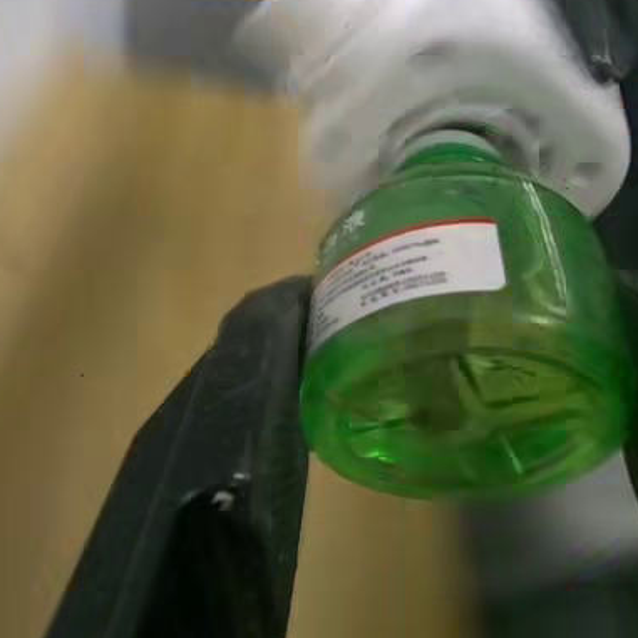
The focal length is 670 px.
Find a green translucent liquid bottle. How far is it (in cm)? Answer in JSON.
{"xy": [469, 372], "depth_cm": 7.0}
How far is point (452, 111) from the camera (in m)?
0.099
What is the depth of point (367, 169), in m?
0.106
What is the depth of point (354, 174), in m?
0.106
